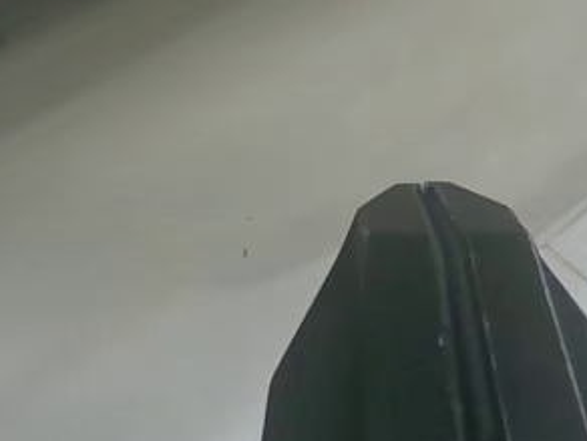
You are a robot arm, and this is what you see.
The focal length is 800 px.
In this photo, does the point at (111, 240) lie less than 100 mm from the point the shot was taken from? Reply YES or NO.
NO
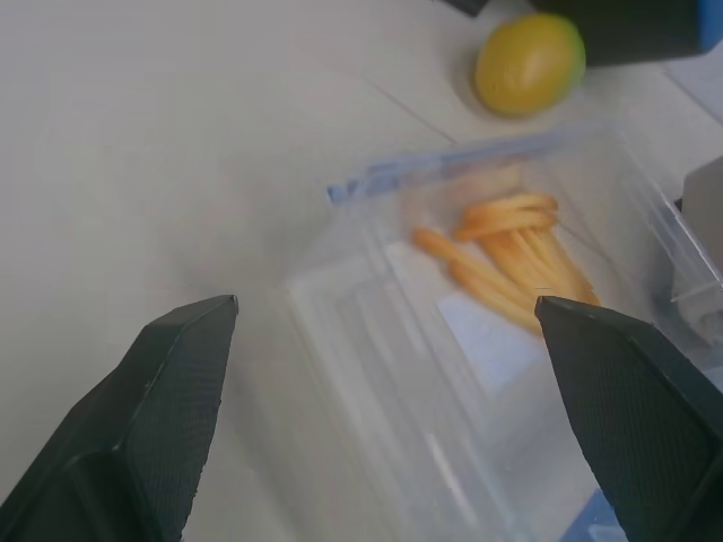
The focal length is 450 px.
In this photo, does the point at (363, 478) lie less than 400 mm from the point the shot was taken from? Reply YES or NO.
YES
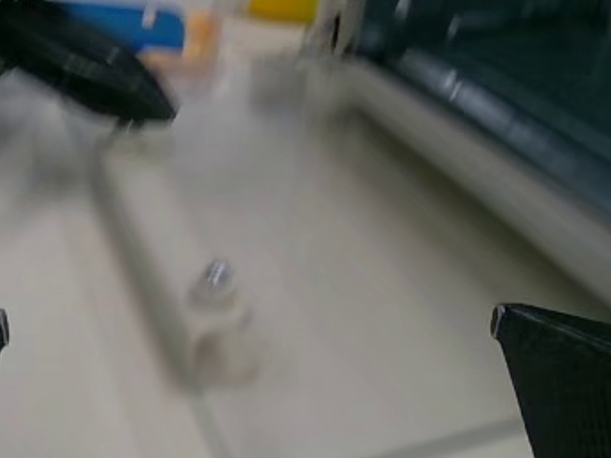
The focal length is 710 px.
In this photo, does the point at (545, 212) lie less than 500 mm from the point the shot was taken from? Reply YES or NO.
YES
